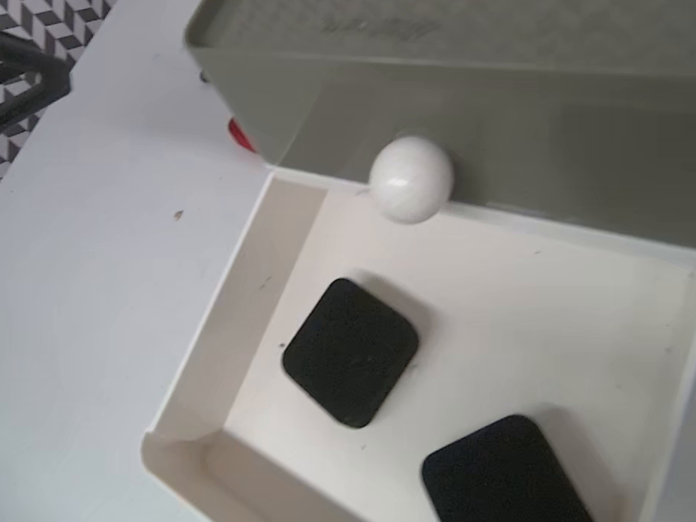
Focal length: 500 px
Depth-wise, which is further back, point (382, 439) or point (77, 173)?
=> Point (77, 173) is farther.
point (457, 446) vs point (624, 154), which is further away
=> It would be point (457, 446).
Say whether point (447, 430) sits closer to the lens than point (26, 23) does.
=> Yes
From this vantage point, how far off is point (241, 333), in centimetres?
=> It's about 28.2 centimetres away.
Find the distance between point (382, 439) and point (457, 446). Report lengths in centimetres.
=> Straight line: 4.0 centimetres.
